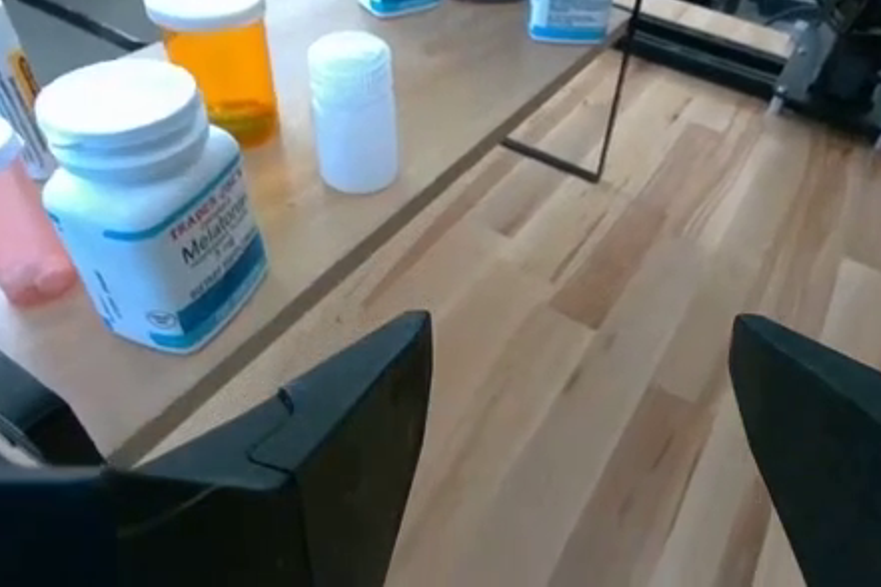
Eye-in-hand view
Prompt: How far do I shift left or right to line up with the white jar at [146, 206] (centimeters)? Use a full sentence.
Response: Seen from the wrist camera, the white jar at [146, 206] is offset from the fingertips by 11.6 centimeters to the left.

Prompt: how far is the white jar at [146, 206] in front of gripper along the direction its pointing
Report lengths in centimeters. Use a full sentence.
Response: The approach-axis offset between the TCP and the white jar at [146, 206] is 7.0 centimeters.

